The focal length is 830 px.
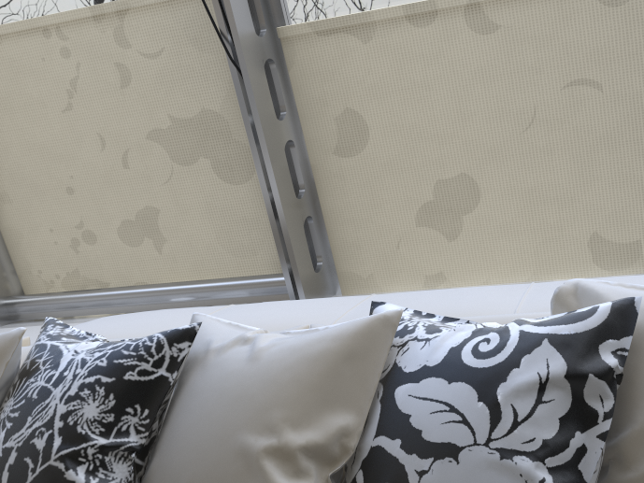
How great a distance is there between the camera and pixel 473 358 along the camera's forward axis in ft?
4.71

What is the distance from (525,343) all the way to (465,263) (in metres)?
1.62

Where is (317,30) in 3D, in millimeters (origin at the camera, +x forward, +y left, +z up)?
(2825, 16, 722)

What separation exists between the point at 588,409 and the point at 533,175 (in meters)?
1.56

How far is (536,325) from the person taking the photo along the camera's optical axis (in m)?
1.44

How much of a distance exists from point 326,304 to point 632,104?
1.21 meters

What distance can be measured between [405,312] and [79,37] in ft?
6.55

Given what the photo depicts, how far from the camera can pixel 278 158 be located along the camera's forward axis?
2880 mm

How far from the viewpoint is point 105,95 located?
320cm

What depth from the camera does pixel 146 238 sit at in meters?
3.41

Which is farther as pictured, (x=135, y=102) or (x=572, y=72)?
(x=135, y=102)

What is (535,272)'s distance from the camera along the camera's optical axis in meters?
2.95

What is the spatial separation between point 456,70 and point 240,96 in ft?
2.44

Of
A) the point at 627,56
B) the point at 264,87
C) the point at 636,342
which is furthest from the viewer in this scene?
the point at 264,87

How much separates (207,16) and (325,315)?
1.33 m

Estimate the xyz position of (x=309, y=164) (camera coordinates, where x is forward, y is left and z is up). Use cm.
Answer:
(309, 4, 29)

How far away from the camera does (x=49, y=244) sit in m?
3.58

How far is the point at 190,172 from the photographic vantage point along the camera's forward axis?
10.6 ft

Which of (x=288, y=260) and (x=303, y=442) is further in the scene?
(x=288, y=260)

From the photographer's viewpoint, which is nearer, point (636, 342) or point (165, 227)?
point (636, 342)

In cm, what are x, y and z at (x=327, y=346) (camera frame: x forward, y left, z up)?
(157, -1, -20)

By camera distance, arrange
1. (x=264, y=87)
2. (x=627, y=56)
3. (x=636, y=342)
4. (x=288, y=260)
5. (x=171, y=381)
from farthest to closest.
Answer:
(x=288, y=260)
(x=264, y=87)
(x=627, y=56)
(x=171, y=381)
(x=636, y=342)

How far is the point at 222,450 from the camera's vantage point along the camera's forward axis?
1518 millimetres
